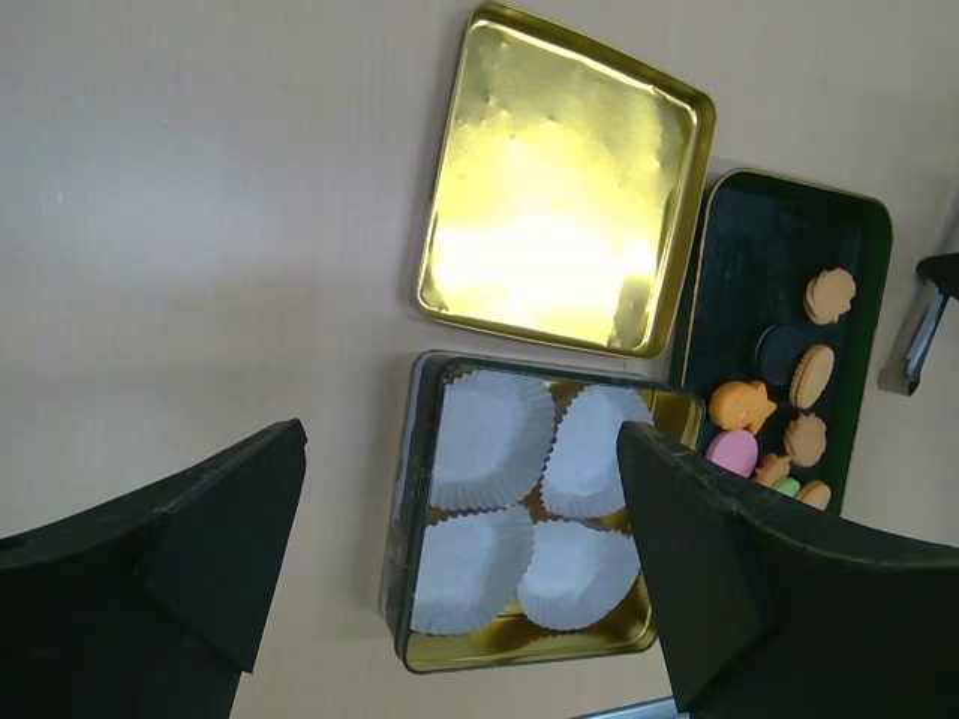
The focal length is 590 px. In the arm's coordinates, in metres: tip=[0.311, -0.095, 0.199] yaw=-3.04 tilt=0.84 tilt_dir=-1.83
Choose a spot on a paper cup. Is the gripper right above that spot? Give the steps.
Paper cup: pixel (474, 560)
Going straight down, the gripper lands at: (348, 361)
Gap right in the image ≈ 0.069 m
Gap up in the image ≈ -0.124 m
Image right, in the arm's axes = (cos(yaw), sin(yaw)) = (cos(-3.04), sin(-3.04)) = (-0.995, -0.101)
Image up, in the arm's axes = (-sin(yaw), cos(yaw)) = (0.101, -0.995)
Move = gap right × image right + gap up × image up = 0.069 × (-0.995, -0.101) + (-0.124) × (0.101, -0.995) = (-0.081, 0.116) m
New position = tip + move = (0.311, -0.095) + (-0.081, 0.116) = (0.230, 0.021) m
Length of the move = √((-0.081)² + 0.116²) = 0.141 m
Lined up (within 0.02 m)? 0.141 ≥ 0.02, so no
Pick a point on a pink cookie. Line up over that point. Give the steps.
Pink cookie: pixel (734, 450)
Going straight down, the gripper lands at: (348, 361)
Gap right in the image ≈ 0.274 m
Gap up in the image ≈ -0.077 m
Image right, in the arm's axes = (cos(yaw), sin(yaw)) = (cos(-3.04), sin(-3.04)) = (-0.995, -0.101)
Image up, in the arm's axes = (-sin(yaw), cos(yaw)) = (0.101, -0.995)
Move = gap right × image right + gap up × image up = 0.274 × (-0.995, -0.101) + (-0.077) × (0.101, -0.995) = (-0.280, 0.049) m
New position = tip + move = (0.311, -0.095) + (-0.280, 0.049) = (0.031, -0.046) m
Length of the move = √((-0.280)² + 0.049²) = 0.284 m
Lined up already (within 0.02 m)? 0.284 ≥ 0.02, so no
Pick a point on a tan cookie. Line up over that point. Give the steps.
Tan cookie: pixel (814, 370)
Going straight down, the gripper lands at: (348, 361)
Gap right in the image ≈ 0.329 m
Gap up in the image ≈ -0.020 m
Image right, in the arm's axes = (cos(yaw), sin(yaw)) = (cos(-3.04), sin(-3.04)) = (-0.995, -0.101)
Image up, in the arm's axes = (-sin(yaw), cos(yaw)) = (0.101, -0.995)
Move = gap right × image right + gap up × image up = 0.329 × (-0.995, -0.101) + (-0.020) × (0.101, -0.995) = (-0.329, -0.013) m
New position = tip + move = (0.311, -0.095) + (-0.329, -0.013) = (-0.018, -0.108) m
Length of the move = √((-0.329)² + (-0.013)²) = 0.329 m
Lined up already (within 0.02 m)? 0.329 ≥ 0.02, so no
